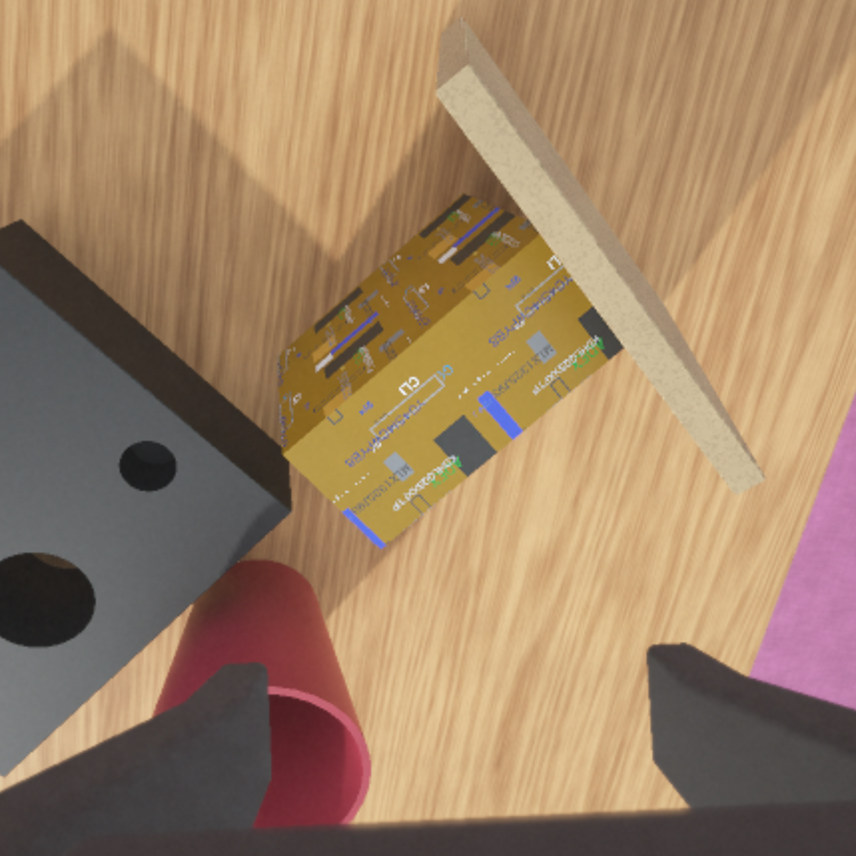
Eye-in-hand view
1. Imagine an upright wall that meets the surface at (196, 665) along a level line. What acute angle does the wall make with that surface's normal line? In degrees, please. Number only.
83
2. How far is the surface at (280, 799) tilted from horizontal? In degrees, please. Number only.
83
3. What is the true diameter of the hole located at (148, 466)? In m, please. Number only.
0.020
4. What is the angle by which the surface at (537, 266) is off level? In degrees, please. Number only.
0
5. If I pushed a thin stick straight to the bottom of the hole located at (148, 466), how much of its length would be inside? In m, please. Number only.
0.023
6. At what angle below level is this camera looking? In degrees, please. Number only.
65
